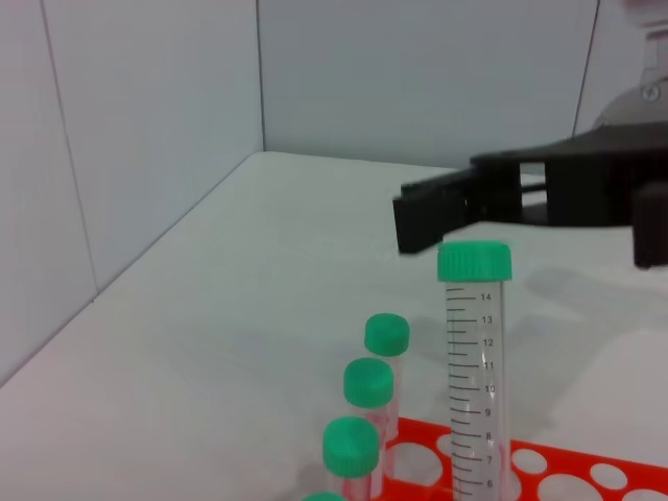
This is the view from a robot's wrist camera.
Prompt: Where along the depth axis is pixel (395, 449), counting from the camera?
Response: About 12.6 inches

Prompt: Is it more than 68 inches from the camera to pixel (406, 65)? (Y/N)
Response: N

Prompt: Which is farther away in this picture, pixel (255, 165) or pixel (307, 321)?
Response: Pixel (255, 165)

